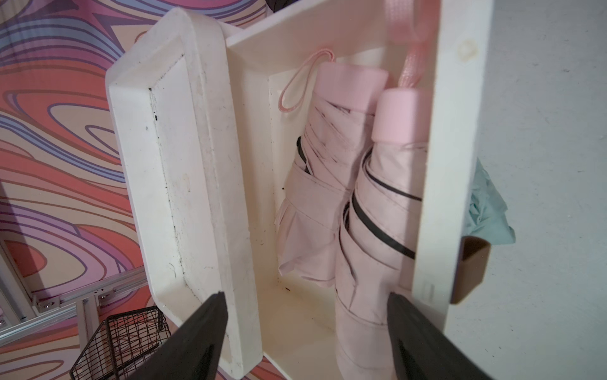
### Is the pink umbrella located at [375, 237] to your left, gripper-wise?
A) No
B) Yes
A)

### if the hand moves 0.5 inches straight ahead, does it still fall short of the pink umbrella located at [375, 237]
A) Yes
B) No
A)

